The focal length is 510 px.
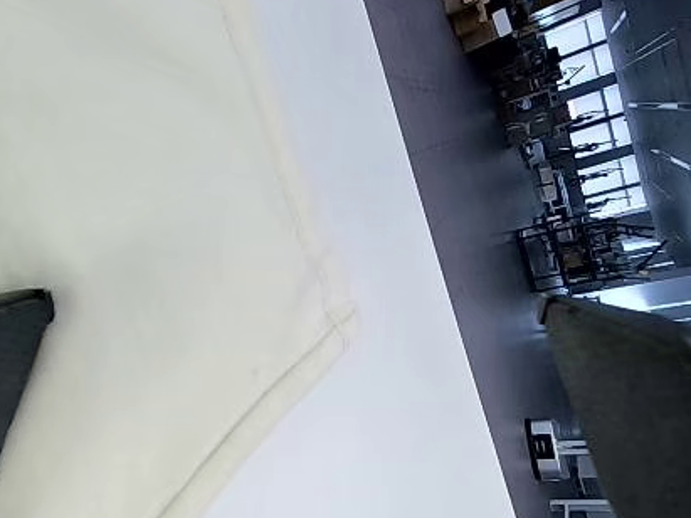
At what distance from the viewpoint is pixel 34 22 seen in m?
0.10

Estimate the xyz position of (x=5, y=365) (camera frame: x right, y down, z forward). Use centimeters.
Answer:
(-5.0, 1.6, 7.1)

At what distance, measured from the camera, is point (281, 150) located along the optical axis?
0.621ft

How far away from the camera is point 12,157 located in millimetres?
92

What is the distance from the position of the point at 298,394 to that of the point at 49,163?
0.10m

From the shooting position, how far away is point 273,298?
160 millimetres

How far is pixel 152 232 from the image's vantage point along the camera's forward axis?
0.12m

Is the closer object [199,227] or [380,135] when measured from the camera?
[199,227]

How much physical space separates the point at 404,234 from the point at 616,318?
20.1cm

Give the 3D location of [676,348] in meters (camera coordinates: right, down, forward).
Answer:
(0.039, 0.011, 0.065)

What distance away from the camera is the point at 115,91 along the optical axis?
11.9 centimetres

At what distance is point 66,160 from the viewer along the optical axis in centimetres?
10.1

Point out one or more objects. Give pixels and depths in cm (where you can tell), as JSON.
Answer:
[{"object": "hem", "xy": [295, 204], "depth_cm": 18.8}, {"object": "bare table", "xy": [352, 481]}]

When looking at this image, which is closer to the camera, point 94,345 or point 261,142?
point 94,345

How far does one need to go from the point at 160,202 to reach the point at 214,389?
48 millimetres

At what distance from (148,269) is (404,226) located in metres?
0.19

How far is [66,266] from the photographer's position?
3.73 inches

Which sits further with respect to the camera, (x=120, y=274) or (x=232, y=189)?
(x=232, y=189)
